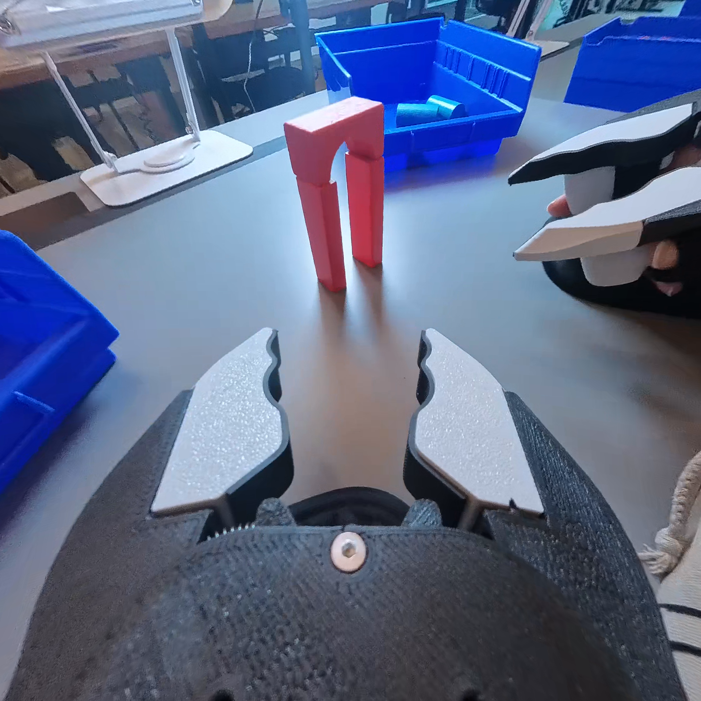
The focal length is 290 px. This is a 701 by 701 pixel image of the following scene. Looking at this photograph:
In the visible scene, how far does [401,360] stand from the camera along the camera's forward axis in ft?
0.709

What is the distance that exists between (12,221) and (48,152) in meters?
1.711

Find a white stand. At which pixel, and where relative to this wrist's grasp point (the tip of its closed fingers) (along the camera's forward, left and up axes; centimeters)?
[163,167], offset (28.8, 27.5, 26.1)

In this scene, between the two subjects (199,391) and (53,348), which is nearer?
(199,391)

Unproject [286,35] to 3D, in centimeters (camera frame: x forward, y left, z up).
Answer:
(166.5, 36.5, 178.1)

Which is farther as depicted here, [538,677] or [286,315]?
[286,315]

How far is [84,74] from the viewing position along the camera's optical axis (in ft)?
3.736

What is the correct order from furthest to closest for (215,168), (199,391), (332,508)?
(215,168), (332,508), (199,391)

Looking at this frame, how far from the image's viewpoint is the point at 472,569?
48 millimetres

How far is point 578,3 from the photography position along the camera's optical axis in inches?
127.13

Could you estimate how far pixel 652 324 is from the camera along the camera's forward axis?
0.718 feet

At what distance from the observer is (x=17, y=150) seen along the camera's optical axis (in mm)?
1398

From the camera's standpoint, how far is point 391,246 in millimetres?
297

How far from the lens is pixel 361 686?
3.7cm

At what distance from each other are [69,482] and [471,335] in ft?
0.931

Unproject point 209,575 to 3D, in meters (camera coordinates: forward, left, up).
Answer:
(0.047, 0.022, -0.036)

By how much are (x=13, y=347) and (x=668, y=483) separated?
466 millimetres

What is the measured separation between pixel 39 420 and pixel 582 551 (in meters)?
0.257
